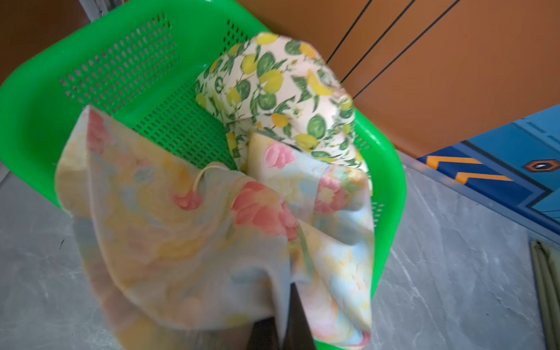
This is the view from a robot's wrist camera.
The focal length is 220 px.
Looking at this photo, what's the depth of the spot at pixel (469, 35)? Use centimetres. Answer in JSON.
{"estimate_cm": 23.9}
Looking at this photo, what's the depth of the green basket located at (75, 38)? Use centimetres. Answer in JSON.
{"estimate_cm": 20.0}
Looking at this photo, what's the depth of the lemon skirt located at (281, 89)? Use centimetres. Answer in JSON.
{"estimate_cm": 19.9}
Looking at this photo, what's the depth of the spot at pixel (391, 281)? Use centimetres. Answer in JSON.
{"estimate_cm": 35.8}
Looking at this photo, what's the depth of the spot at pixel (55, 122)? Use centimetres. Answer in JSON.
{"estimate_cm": 20.8}
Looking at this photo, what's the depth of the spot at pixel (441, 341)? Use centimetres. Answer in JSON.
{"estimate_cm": 36.1}
